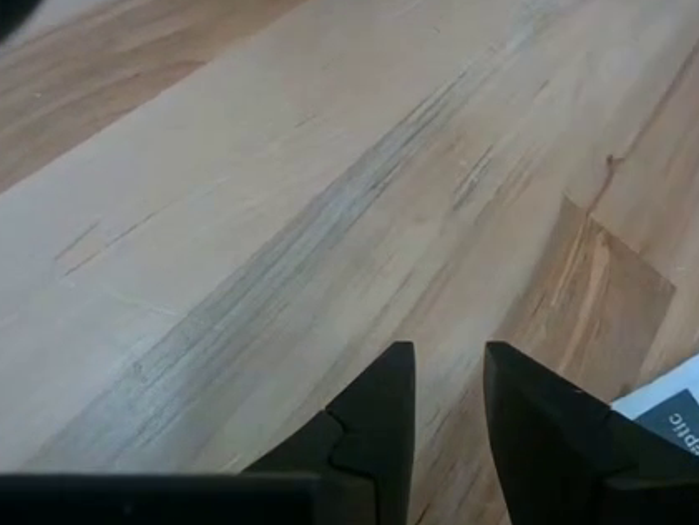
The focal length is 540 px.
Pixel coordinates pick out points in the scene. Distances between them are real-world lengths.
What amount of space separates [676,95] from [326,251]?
0.457 ft

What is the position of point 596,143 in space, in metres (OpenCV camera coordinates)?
(0.074, -0.036, 0.156)

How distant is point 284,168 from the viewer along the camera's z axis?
0.425ft

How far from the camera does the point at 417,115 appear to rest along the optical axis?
5.72 inches

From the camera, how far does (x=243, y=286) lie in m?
0.115

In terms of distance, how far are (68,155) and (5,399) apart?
0.168 ft

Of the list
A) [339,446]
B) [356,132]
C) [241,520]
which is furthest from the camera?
[356,132]

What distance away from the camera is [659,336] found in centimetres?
13.1

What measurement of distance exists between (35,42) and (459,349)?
0.389 feet

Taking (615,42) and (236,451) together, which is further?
(615,42)

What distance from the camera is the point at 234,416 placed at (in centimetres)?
10.4

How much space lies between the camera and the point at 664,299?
0.136 metres

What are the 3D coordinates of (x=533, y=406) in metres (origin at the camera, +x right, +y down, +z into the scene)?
(0.026, 0.021, 0.074)

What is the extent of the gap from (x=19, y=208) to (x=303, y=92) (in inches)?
2.69

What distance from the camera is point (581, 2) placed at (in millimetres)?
183

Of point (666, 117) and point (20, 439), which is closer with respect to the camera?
point (20, 439)

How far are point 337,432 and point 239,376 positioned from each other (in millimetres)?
44

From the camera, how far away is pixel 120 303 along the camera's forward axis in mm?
109

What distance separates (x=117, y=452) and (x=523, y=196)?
11.0 centimetres

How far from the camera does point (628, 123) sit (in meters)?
0.163

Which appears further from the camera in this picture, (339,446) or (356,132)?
(356,132)

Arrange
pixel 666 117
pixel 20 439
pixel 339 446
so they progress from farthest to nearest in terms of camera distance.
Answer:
pixel 666 117, pixel 20 439, pixel 339 446

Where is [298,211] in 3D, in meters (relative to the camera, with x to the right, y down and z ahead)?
(-0.011, -0.012, 0.125)
